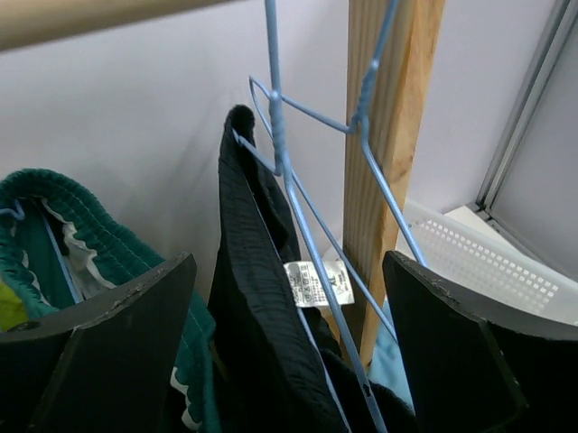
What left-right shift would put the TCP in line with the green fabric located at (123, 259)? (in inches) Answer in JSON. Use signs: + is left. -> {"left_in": 5.3}
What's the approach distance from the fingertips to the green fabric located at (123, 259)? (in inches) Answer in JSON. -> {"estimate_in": 3.0}
